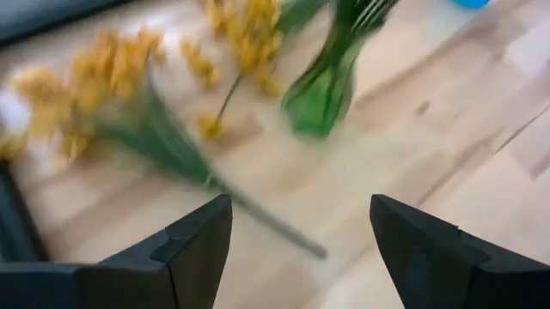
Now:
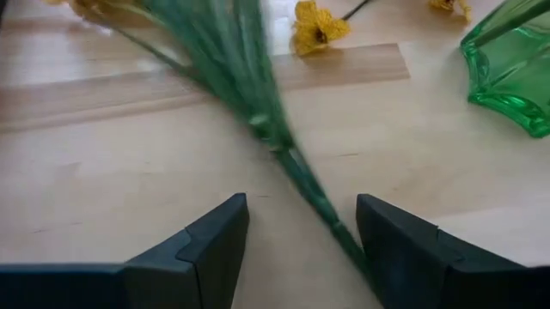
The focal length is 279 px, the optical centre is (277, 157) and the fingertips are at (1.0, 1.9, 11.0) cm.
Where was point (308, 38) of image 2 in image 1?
[208, 131]
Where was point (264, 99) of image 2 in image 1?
[205, 169]
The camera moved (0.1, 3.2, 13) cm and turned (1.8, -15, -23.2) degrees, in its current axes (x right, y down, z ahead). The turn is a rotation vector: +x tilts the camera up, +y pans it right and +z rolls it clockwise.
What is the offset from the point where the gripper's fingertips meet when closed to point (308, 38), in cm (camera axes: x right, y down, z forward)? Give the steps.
Same point in image 1: (208, 131)
Lens distortion: small
With the camera's turn undone = (208, 131) rotated by (-1.8, 15, 23.2) degrees = (294, 130)
Shift in y = 130 − 38 = 92 px
Pixels from centre = 130 − 157 = -27 px
Depth = (focal length × move down − pixels from centre × move ahead) / shift = (279 × 3.2 − (-27) × 13) / 92 = (892.8 − (-351)) / 92 = 1243.8 / 92 = 13.5 cm
Right of the camera = (x − centre x) × depth / focal length = (308 − 277) × 13.5 / 279 = 1.5 cm
Down from the camera = (y − centre y) × depth / focal length = (38 − 157) × 13.5 / 279 = -5.8 cm
Offset = (right, down, depth) − fingertips = (1.5, -5.8, 13.5) − (1.0, 1.9, 11.0) = (0.5, -7.7, 2.5) cm
Would the fingertips close on that exact spot? no
